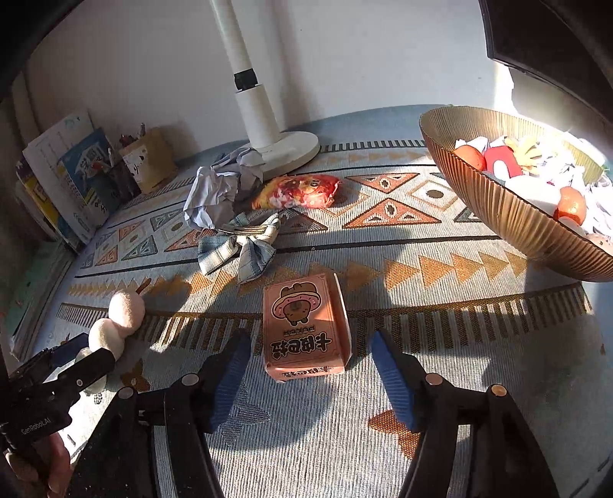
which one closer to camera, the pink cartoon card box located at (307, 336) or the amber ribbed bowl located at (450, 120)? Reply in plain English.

Looking at the pink cartoon card box located at (307, 336) and the amber ribbed bowl located at (450, 120), what sits nearer the lens is the pink cartoon card box.

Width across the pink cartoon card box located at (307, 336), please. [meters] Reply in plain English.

The real-world width of the pink cartoon card box located at (307, 336) is close to 0.046 m.

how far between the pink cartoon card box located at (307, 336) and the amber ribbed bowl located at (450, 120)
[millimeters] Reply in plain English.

Straight-line distance, the pink cartoon card box located at (307, 336) to the amber ribbed bowl located at (450, 120): 277 mm.

